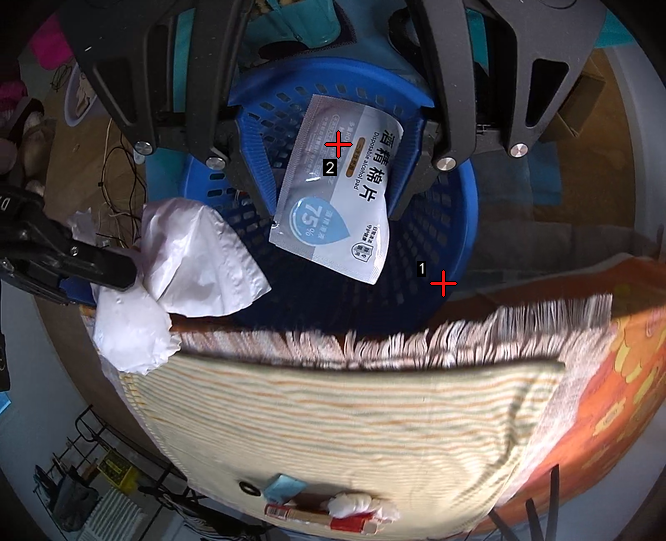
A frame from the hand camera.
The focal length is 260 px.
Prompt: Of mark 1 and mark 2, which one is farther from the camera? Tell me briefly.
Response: Mark 1, it's more distant.

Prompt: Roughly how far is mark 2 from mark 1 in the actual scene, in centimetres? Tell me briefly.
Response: Around 13.4cm, point to point.

